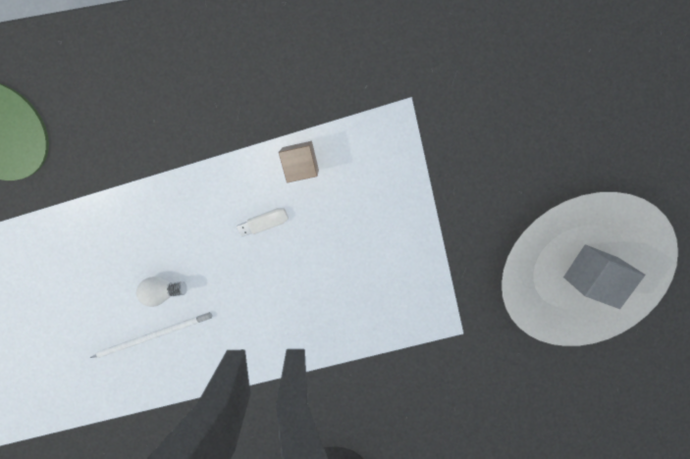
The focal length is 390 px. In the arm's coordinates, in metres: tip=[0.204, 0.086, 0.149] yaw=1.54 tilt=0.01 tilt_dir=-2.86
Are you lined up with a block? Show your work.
Block: at (298, 162)
Spot straight below the gripper: (316, 175)
Error right in the image ≈ -0.013 m
Error up in the image ≈ 0.012 m
Image right, in the arm's axes = (cos(yaw), sin(yaw)) = (cos(1.54), sin(1.54)) = (0.031, 1.000)
Image up, in the arm's axes = (-sin(yaw), cos(yaw)) = (-1.000, 0.031)
Move = error right * image right + error up * image up = -0.013 * (0.031, 1.000) + 0.012 * (-1.000, 0.031) = (-0.012, -0.013) m
New position = tip + move = (0.204, 0.086) + (-0.012, -0.013) = (0.192, 0.073) m
Distance to move = sqrt((-0.012)^2 + (-0.013)^2) = 0.018 m
Lined up (within 0.02 m)? 0.018 < 0.02, so yes
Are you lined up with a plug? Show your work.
Plug: at (263, 222)
Spot straight below the gripper: (316, 175)
Error right in the image ≈ -0.051 m
Error up in the image ≈ -0.050 m
Image right, in the arm's axes = (cos(yaw), sin(yaw)) = (cos(1.54), sin(1.54)) = (0.031, 1.000)
Image up, in the arm's axes = (-sin(yaw), cos(yaw)) = (-1.000, 0.031)
Move = error right * image right + error up * image up = -0.051 * (0.031, 1.000) + (-0.050) * (-1.000, 0.031) = (0.048, -0.053) m
New position = tip + move = (0.204, 0.086) + (0.048, -0.053) = (0.252, 0.033) m
Distance to move = sqrt(0.048^2 + (-0.053)^2) = 0.072 m
Lined up (within 0.02 m)? 0.072 >= 0.02, so no
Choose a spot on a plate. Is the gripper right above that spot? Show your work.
Plate: at (557, 249)
Spot straight below the gripper: (316, 175)
Error right in the image ≈ 0.235 m
Error up in the image ≈ -0.083 m
Image right, in the arm's axes = (cos(yaw), sin(yaw)) = (cos(1.54), sin(1.54)) = (0.031, 1.000)
Image up, in the arm's axes = (-sin(yaw), cos(yaw)) = (-1.000, 0.031)
Move = error right * image right + error up * image up = 0.235 * (0.031, 1.000) + (-0.083) * (-1.000, 0.031) = (0.090, 0.232) m
New position = tip + move = (0.204, 0.086) + (0.090, 0.232) = (0.294, 0.318) m
Distance to move = sqrt(0.090^2 + 0.232^2) = 0.249 m
Lined up (within 0.02 m)? 0.249 >= 0.02, so no
